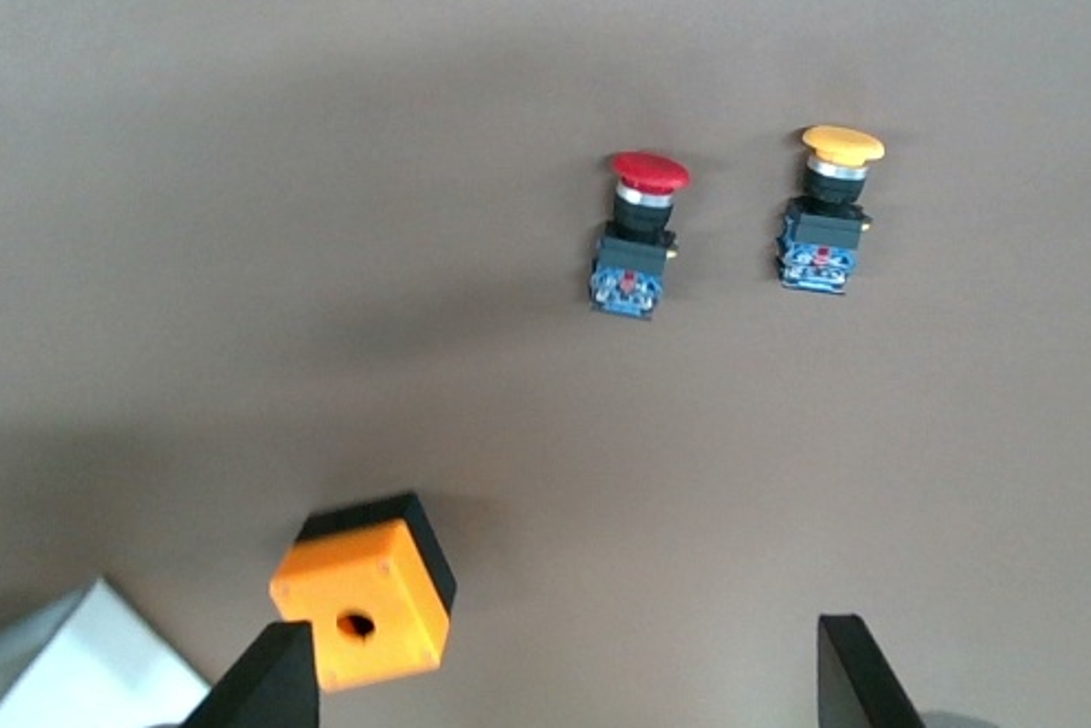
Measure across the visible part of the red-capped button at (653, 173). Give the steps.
True span ≈ 3.5 cm
Edge pixels: (619, 173), (689, 173)
Apparent span = 689 - 619 = 70 px
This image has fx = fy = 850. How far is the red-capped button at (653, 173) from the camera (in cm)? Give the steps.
Depth = focal length * true span / apparent span = 850 * 3.5 / 70 = 42.5 cm
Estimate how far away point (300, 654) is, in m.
0.147
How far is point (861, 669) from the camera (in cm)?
12.8
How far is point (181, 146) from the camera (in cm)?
42.4
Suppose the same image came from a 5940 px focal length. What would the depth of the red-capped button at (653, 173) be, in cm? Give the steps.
Depth = focal length * true span / apparent span = 5940 * 3.5 / 70 = 297.0 cm
